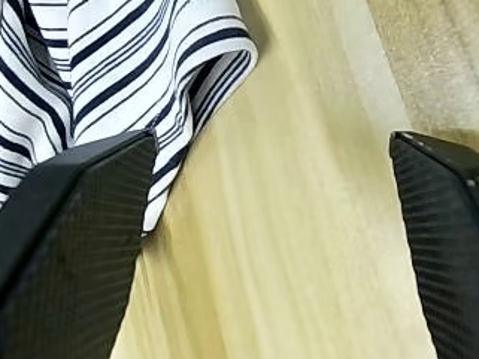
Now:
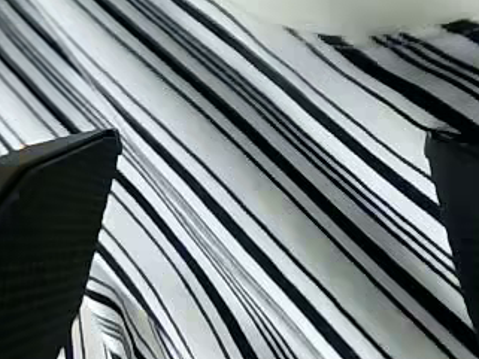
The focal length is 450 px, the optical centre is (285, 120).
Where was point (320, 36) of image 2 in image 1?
moved
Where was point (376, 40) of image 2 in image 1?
moved
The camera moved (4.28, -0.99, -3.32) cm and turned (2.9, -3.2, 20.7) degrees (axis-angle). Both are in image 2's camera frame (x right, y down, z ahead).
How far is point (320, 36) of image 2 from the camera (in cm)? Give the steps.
In image 1: it moved, so can't triangulate
Estimated depth: about 11.1 cm
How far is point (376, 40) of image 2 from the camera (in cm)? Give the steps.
In image 1: it moved, so can't triangulate
Estimated depth: about 10.1 cm
